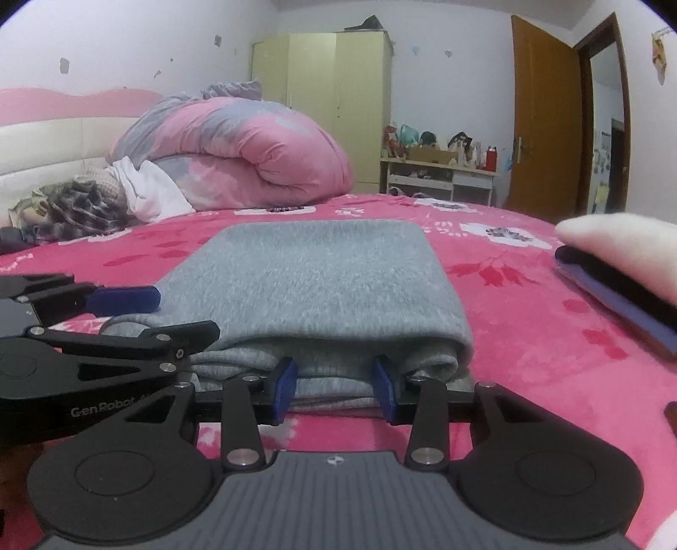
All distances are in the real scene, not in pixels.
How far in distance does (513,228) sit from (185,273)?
81.6cm

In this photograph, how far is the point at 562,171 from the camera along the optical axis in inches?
72.05

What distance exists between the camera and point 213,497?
1.78 inches

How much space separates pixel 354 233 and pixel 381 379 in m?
0.189

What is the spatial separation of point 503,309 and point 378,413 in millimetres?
212

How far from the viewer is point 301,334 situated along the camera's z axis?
141 mm

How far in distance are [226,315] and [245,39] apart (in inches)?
104.12

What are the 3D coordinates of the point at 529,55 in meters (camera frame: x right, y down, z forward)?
(1.387, -1.696, 1.464)

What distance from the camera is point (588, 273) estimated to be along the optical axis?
1.090 ft

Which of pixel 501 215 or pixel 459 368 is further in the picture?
pixel 501 215

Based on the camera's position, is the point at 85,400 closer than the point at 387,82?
Yes

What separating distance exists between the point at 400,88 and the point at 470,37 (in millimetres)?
814

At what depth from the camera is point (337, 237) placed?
29.1cm

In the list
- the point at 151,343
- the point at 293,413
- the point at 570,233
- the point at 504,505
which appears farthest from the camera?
the point at 570,233

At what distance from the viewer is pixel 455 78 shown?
76.90 inches

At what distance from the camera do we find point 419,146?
2.010 metres

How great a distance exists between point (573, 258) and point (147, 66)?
194.3 cm

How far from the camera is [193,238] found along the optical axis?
1.689 feet

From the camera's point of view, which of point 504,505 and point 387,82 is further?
point 387,82

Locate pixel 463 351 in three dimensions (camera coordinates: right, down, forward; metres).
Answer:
(0.058, 0.028, 0.136)

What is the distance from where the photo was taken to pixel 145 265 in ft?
1.238

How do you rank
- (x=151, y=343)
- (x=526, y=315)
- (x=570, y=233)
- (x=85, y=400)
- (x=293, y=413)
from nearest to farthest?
(x=85, y=400)
(x=151, y=343)
(x=293, y=413)
(x=526, y=315)
(x=570, y=233)

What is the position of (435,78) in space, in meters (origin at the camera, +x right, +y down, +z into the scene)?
(0.779, -1.688, 2.002)
